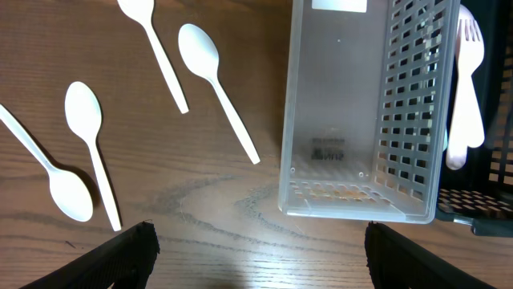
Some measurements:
The white spoon near (198, 51) is on the left or the right of the end effector?
Answer:
left
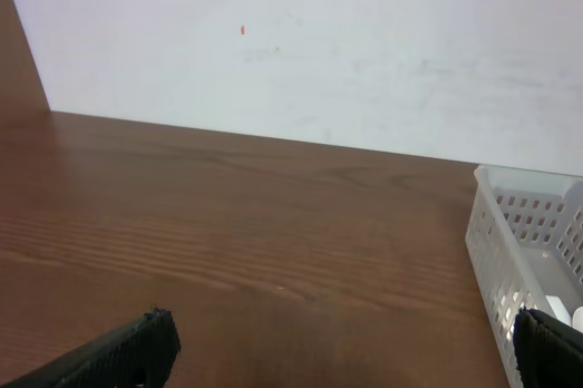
The white basket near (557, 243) is on the left or the right of the end effector?
Answer:
right
